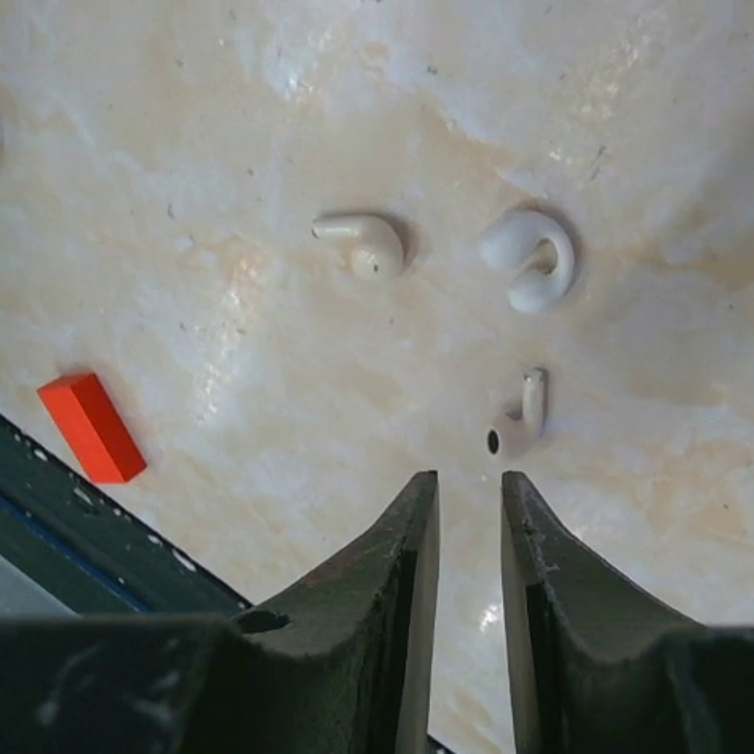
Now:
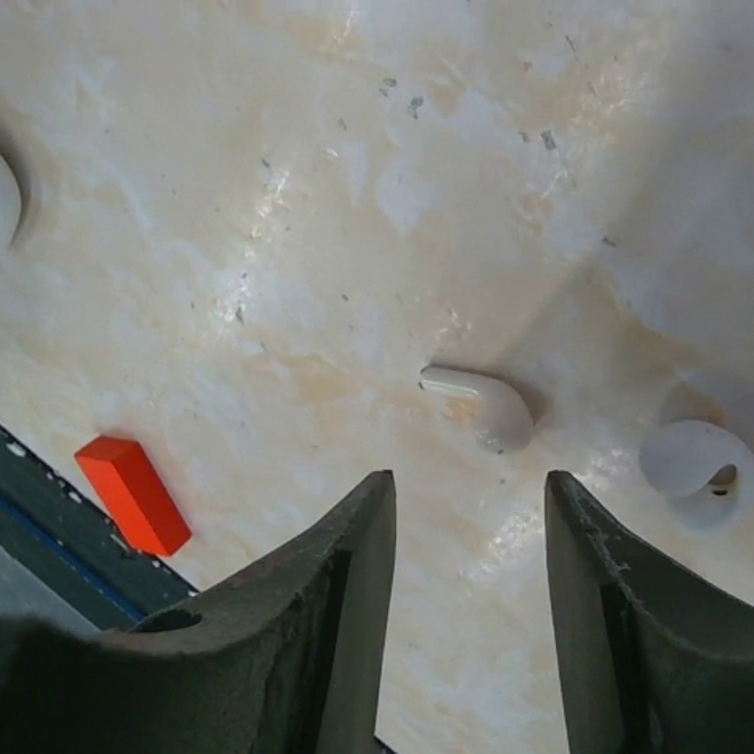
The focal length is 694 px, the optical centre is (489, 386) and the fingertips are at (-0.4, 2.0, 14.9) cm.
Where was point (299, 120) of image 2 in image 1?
[201, 19]
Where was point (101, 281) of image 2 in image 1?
[56, 209]
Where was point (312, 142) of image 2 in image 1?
[212, 36]
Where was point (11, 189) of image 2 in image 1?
out of view
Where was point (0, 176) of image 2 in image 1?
out of view
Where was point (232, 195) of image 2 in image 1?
[156, 99]
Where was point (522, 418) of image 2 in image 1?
[394, 247]
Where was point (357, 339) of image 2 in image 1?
[263, 209]
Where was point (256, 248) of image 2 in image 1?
[178, 143]
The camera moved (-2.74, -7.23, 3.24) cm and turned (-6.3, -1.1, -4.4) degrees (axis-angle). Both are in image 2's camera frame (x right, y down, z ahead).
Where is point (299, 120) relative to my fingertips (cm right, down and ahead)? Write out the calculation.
In image 1: (201, 19)
Lens distortion: small
Without the rotation = (201, 19) rotated by (6.3, 1.1, 4.4) degrees = (231, -104)
Disparity in y = -104 − 120 = -224 px
Pixels from centre = -104 − 386 = -490 px
Depth = (focal length × move down − pixels from centre × move ahead) ÷ disparity = (694 × (-7.23) − (-490) × 3.24) ÷ (-224) = (-5017.62 − (-1587.6)) ÷ (-224) = -3430.02 ÷ (-224) = 15.3 cm
Right of the camera = (x − centre x) × depth ÷ focal length = (299 − 489) × 15.3 ÷ 694 = -4.2 cm
Down from the camera = (y − centre y) × depth ÷ focal length = (120 − 386) × 15.3 ÷ 694 = -5.9 cm
From the fingertips = (right, down, depth) − fingertips = (-4.2, -5.9, 15.3) − (-0.4, 2.0, 14.9) = (-3.8, -7.9, 0.4) cm
Would closing now pinch that exact spot? no
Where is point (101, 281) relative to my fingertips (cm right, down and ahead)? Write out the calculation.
In image 1: (56, 209)
Lens distortion: small
Without the rotation = (56, 209) rotated by (6.3, 1.1, 4.4) degrees = (77, 94)
Disparity in y = 94 − 281 = -187 px
Pixels from centre = 94 − 386 = -292 px
Depth = (focal length × move down − pixels from centre × move ahead) ÷ disparity = (694 × (-7.23) − (-292) × 3.24) ÷ (-187) = (-5017.62 − (-946.08)) ÷ (-187) = -4071.54 ÷ (-187) = 21.8 cm
Right of the camera = (x − centre x) × depth ÷ focal length = (101 − 489) × 21.8 ÷ 694 = -12.2 cm
Down from the camera = (y − centre y) × depth ÷ focal length = (281 − 386) × 21.8 ÷ 694 = -3.3 cm
From the fingertips = (right, down, depth) − fingertips = (-12.2, -3.3, 21.8) − (-0.4, 2.0, 14.9) = (-11.8, -5.3, 6.9) cm
Would closing now pinch that exact spot? no
